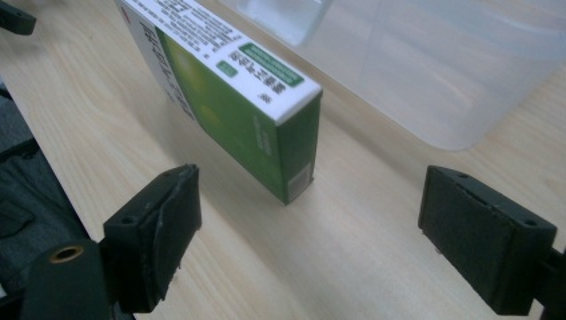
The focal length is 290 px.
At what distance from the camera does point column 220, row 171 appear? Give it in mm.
~209 mm
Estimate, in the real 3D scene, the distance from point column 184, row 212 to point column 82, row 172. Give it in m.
~0.172 m
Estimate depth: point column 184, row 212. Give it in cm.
~8.5 cm
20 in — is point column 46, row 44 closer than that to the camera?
Yes
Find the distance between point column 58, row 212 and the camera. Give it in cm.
~29.3 cm
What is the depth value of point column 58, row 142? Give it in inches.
~8.8 in
